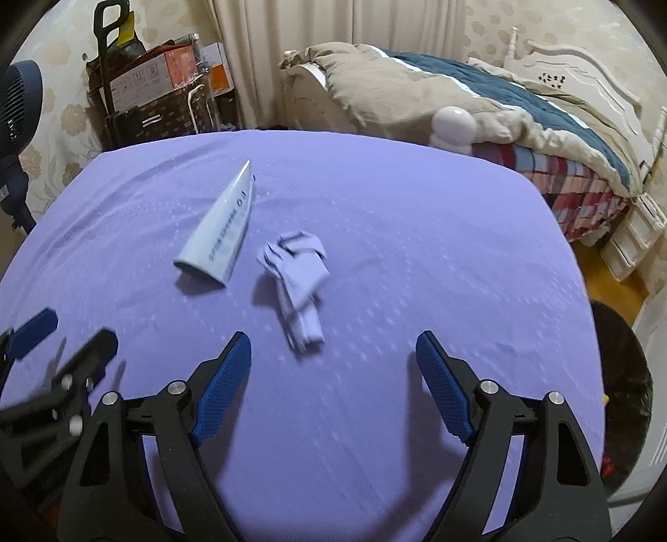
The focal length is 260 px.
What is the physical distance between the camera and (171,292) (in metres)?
0.14

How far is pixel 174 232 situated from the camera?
17.7cm

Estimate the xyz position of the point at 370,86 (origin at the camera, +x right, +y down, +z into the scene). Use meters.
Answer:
(0.068, -0.341, 0.388)

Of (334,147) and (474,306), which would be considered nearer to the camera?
(474,306)

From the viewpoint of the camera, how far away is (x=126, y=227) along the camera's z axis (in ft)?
0.60

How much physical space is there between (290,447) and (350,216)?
0.15m

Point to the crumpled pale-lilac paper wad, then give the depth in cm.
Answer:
(298,275), 12.6 cm

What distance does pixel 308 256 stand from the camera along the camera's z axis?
0.450ft

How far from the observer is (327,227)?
0.17 metres

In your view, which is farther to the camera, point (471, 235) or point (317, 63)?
point (317, 63)

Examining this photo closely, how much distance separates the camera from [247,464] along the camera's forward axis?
0.09 metres

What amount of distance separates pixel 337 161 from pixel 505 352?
0.691 ft

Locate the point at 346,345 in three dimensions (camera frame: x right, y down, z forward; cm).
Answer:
(0.6, 3.7, 12.3)

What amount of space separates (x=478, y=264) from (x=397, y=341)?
8.1cm

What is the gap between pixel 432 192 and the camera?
7.89 inches

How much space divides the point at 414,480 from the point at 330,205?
18.3 centimetres

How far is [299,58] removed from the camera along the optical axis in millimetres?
862

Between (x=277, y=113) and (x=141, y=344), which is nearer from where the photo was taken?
(x=141, y=344)
